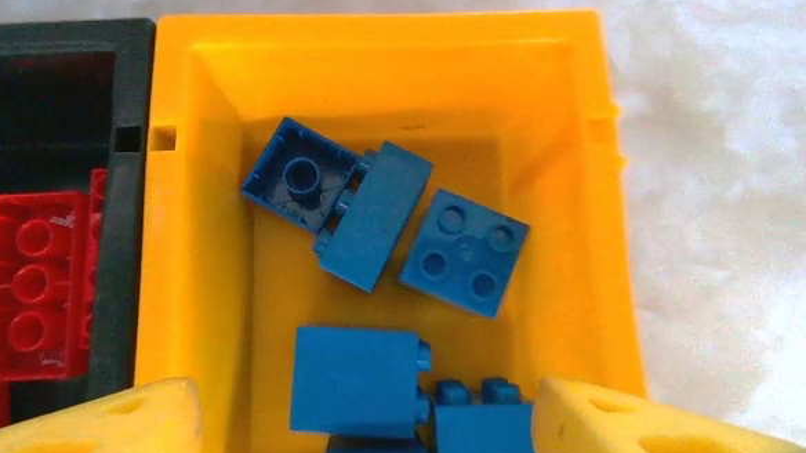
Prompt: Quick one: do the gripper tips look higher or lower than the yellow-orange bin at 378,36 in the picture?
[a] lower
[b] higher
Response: [a]

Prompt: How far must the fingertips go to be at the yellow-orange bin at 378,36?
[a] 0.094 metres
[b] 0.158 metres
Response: [a]

